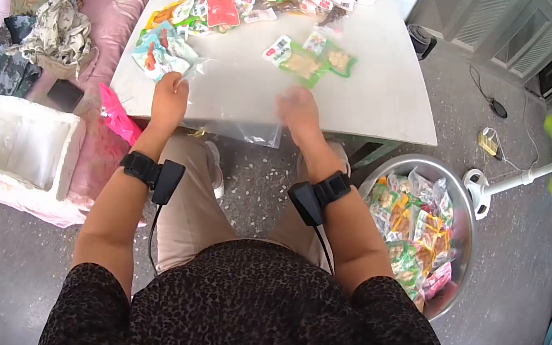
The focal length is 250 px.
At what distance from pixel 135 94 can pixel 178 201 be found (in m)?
0.258

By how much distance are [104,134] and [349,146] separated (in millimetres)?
872

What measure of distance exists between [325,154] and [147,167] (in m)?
0.267

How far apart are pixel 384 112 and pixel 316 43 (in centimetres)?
22.4

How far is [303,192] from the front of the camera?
1.229 ft

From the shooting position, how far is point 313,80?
517 millimetres

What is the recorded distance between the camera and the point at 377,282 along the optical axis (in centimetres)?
27.7

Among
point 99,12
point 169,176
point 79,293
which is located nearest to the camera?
point 79,293

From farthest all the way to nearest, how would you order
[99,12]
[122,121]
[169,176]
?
[99,12] → [122,121] → [169,176]

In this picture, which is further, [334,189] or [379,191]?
[379,191]

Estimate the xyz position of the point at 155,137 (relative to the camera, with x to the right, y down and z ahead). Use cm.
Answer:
(-18.2, -5.3, 35.2)

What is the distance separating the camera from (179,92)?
38.0 cm

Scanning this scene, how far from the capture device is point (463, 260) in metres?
0.838

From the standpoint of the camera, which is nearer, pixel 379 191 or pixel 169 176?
pixel 169 176

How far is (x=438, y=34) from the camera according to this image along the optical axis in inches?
40.83

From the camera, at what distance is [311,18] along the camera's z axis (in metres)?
0.569

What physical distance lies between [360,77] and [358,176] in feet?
1.647

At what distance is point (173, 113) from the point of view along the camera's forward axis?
1.221ft

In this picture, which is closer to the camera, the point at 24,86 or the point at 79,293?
the point at 79,293

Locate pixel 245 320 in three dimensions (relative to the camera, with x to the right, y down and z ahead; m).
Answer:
(-0.025, 0.146, 0.218)

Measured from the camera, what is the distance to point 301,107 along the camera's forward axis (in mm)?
405

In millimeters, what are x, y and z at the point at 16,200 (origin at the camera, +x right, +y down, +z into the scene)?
(-745, 99, 442)

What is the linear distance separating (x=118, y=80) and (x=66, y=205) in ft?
1.106
